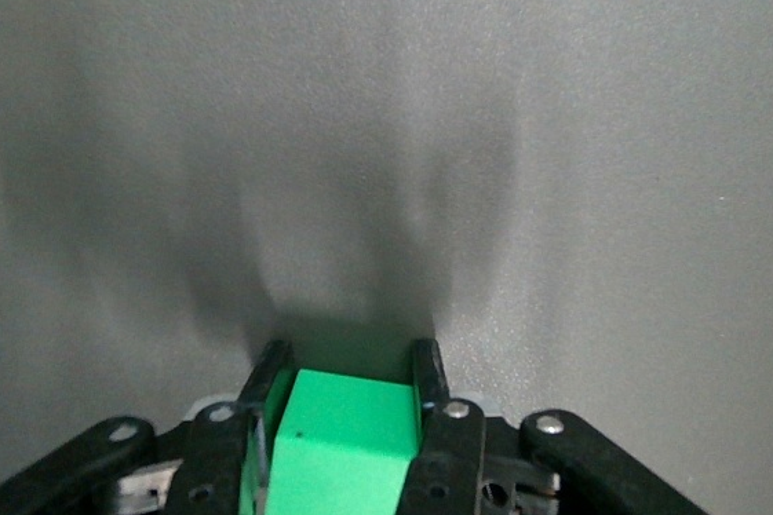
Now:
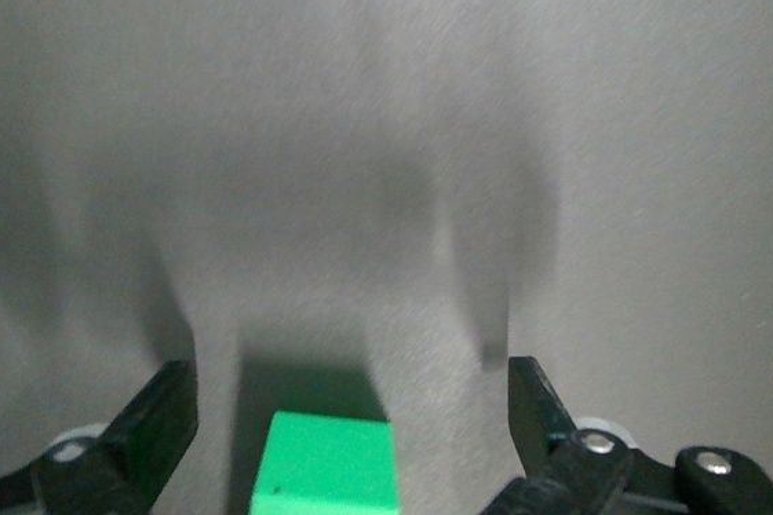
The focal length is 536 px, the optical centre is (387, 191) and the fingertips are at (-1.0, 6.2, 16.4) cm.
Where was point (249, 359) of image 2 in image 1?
[327, 336]
